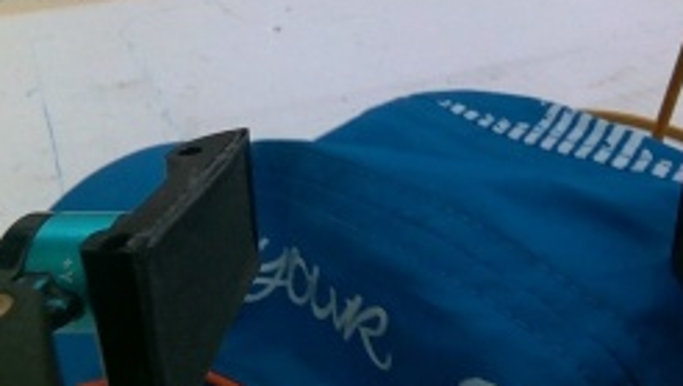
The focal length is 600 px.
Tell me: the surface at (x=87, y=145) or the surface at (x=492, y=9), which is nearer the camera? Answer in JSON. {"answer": "surface at (x=87, y=145)"}
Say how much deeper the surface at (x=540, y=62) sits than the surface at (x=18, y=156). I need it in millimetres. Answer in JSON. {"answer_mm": 74}
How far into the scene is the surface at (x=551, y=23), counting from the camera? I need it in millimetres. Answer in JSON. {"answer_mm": 415}
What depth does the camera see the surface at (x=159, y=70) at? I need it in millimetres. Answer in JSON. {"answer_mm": 360}
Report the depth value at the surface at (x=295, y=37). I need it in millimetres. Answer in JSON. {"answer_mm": 393}
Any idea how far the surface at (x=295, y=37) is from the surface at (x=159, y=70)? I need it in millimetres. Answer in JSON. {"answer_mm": 88}
